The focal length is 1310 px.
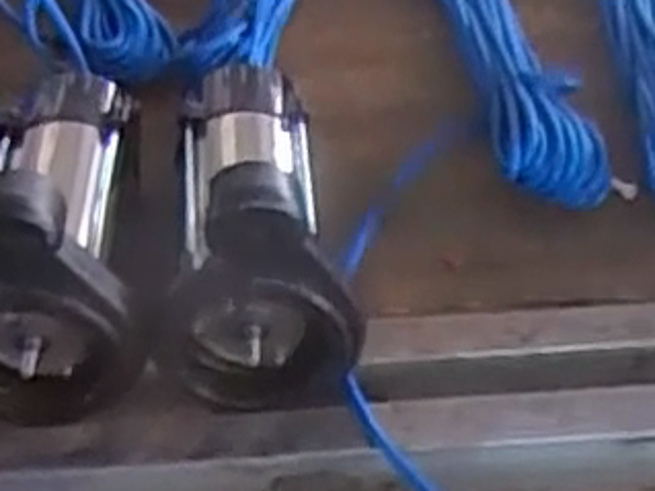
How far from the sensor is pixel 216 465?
2.500 ft

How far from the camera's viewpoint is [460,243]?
2.906 ft

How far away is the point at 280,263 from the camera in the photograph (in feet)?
2.361

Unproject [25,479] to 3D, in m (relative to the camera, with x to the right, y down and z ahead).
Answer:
(-0.173, 0.133, 0.761)

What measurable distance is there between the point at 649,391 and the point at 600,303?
3.03 inches

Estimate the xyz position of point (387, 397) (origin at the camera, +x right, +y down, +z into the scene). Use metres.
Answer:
(0.035, 0.090, 0.800)

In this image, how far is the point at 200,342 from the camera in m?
0.780

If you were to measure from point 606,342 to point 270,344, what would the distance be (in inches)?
8.40

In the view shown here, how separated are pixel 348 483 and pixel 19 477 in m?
0.189

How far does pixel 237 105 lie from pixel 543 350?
0.811 ft

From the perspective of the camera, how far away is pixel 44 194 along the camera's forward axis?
27.39 inches

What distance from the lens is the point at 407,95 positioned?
997mm

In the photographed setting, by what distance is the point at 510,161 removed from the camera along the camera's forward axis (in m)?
0.892

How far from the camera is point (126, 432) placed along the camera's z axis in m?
0.769

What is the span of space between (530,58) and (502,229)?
0.477ft

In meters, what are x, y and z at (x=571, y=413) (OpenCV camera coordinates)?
(0.141, 0.096, 0.779)

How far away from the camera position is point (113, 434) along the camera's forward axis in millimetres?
768

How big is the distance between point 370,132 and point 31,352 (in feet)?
1.141
